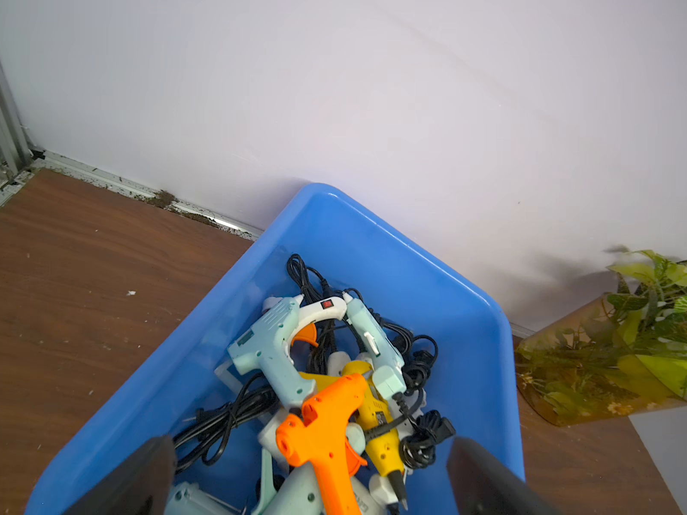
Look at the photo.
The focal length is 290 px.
- the mint glue gun at pixel (x=260, y=349) depth along approach from fingertips (m): 0.172
- the orange glue gun at pixel (x=311, y=438) offset from fingertips along pointing direction (m): 0.086
- fingertips to the blue storage box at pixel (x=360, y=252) (m): 0.334
- required lateral move for the mint glue gun at pixel (x=260, y=349): left
- the orange glue gun at pixel (x=311, y=438) side-to-side offset from the gripper axis (m; positive means right): 0.005
